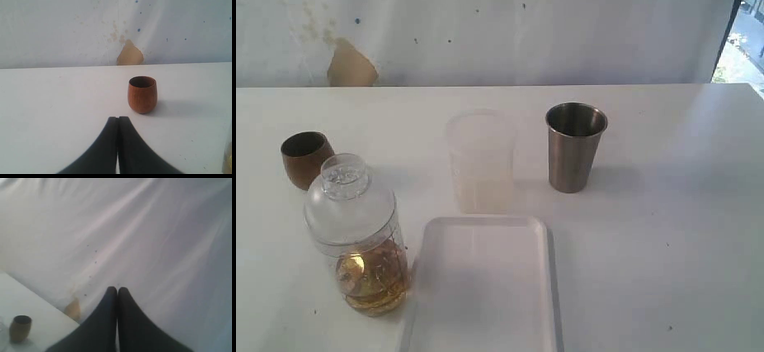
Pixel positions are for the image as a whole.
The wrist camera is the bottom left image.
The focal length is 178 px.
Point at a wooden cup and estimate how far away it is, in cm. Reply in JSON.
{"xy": [20, 327], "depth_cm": 64.9}
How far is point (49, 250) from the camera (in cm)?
108.7
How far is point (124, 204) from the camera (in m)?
0.844
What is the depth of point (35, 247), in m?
1.130
